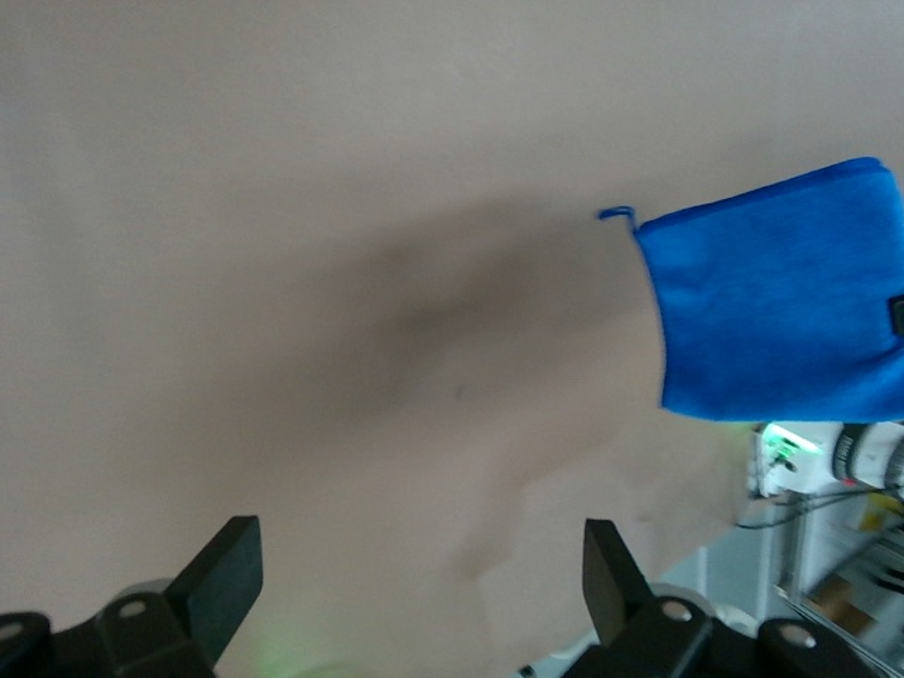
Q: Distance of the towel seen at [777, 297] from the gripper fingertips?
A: 361 millimeters
